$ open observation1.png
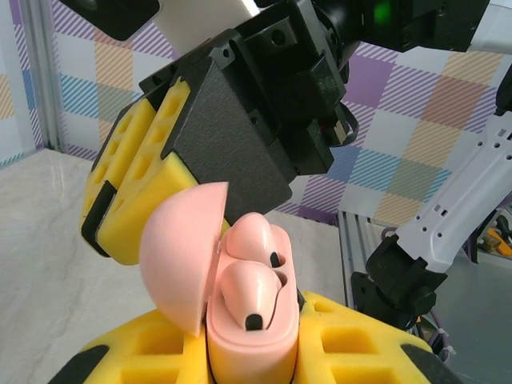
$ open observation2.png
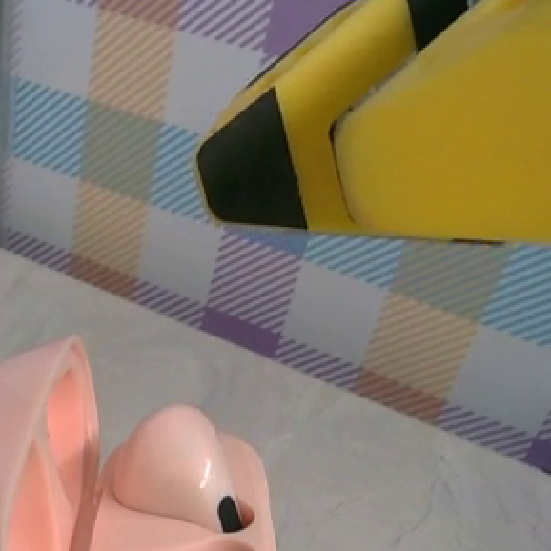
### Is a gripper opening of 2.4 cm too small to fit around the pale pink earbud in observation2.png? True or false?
False

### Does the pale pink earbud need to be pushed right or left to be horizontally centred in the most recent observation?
right

